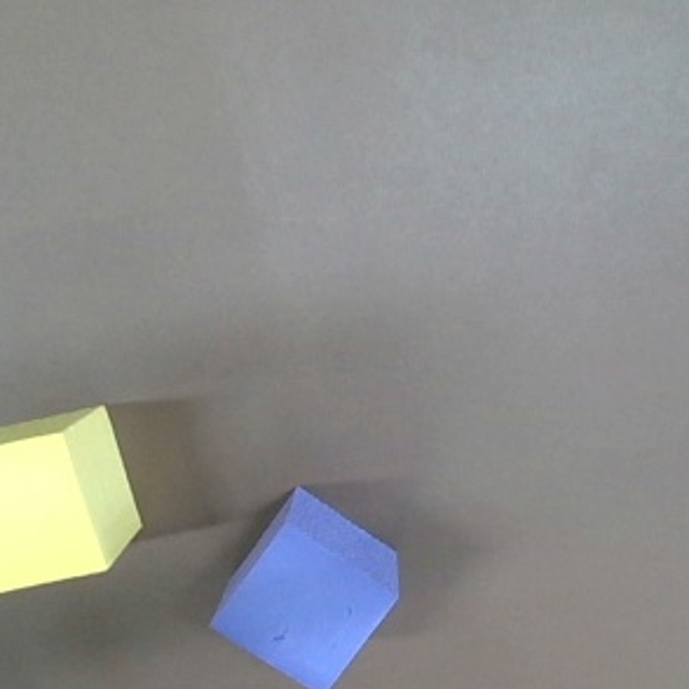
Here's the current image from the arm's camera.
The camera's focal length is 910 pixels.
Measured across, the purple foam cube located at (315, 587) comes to 2.5 inches.
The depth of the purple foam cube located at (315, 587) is 15.6 inches.
